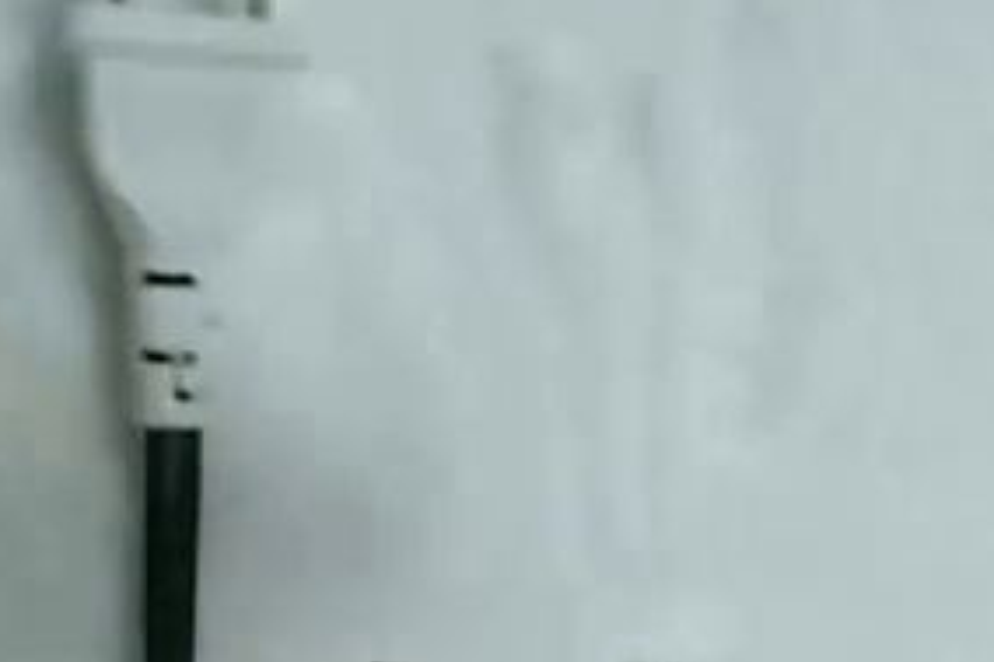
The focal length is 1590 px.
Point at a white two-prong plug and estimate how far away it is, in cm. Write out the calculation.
Location: (183, 47)
Opposite edges: (87, 142), (285, 116)
Apparent size = √((285 − 87)² + (142 − 116)²) = 200 px
Physical size ≈ 1.9 cm
Depth = focal length × physical size ÷ apparent size = 1590 × 1.9 ÷ 200 = 15.1 cm
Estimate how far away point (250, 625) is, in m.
0.159
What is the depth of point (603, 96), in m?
0.163
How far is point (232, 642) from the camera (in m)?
0.159
